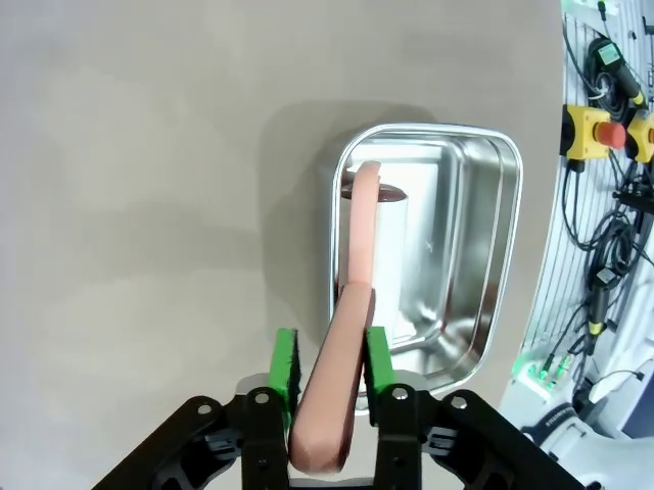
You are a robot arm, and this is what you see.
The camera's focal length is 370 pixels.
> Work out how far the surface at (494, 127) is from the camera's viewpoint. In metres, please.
roughly 0.256 m
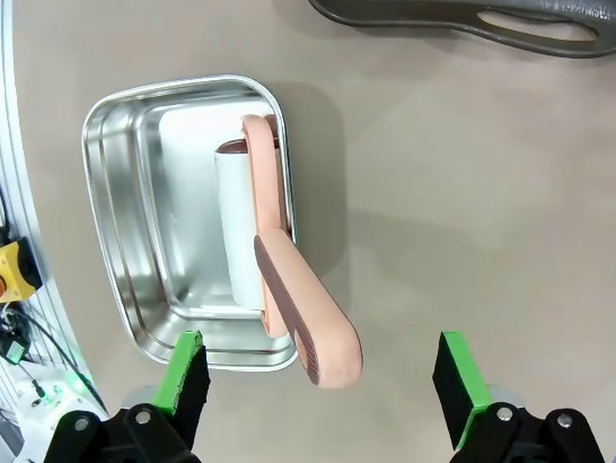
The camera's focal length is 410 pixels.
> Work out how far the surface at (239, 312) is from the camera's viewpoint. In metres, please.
roughly 0.307 m
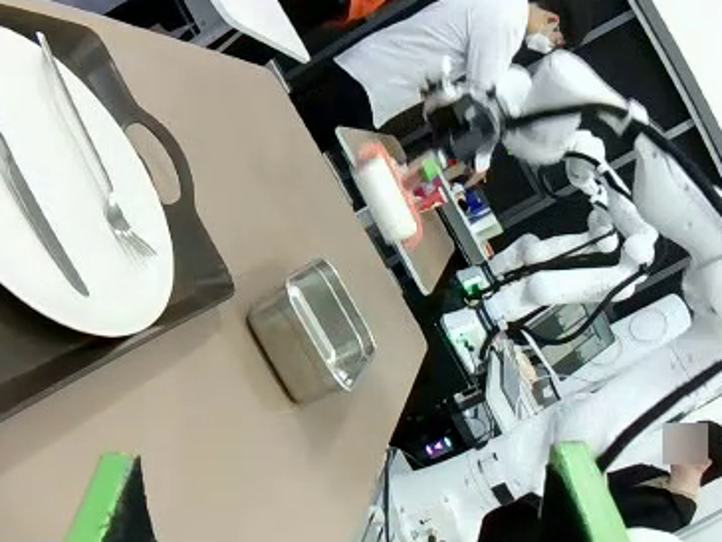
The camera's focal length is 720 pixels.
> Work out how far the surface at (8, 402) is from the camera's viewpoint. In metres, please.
roughly 0.345 m
